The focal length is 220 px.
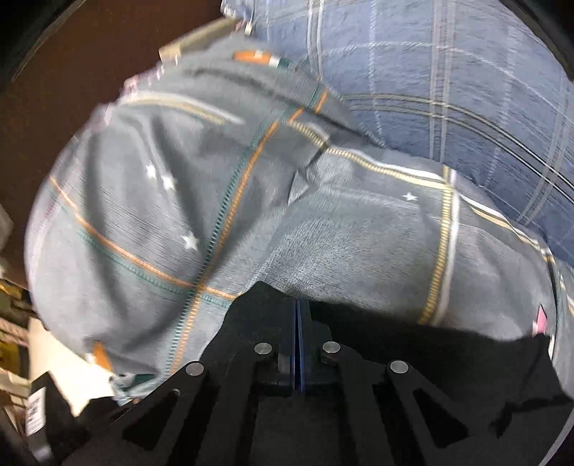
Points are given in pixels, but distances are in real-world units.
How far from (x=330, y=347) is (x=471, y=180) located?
10.40 inches

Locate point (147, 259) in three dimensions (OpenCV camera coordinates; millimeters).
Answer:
(-129, 11, 166)

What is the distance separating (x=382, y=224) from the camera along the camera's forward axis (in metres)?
0.19

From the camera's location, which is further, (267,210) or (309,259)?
(267,210)

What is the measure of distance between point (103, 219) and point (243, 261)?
5.77 inches

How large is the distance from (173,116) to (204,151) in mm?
54

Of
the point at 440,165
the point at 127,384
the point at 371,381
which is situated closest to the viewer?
the point at 371,381

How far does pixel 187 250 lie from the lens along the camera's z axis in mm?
185

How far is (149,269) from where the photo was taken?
0.17m

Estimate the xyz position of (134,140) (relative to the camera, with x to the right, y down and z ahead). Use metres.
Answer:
(-0.158, -0.107, 0.161)

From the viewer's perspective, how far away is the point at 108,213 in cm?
15.3

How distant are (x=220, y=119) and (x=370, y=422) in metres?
0.24

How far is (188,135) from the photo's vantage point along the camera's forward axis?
175 mm

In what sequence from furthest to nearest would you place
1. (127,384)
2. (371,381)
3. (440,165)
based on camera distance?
(440,165)
(127,384)
(371,381)

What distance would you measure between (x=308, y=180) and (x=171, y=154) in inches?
5.57

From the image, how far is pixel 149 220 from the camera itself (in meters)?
0.17

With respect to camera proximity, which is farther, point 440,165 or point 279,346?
point 440,165

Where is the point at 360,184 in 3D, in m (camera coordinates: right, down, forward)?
(0.071, -0.065, 0.217)

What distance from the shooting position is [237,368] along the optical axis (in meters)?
0.06

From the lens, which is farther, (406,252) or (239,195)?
(239,195)

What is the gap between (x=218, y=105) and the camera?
18.6 cm

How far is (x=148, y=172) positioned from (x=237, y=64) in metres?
0.17

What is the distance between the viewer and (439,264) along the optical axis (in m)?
0.16
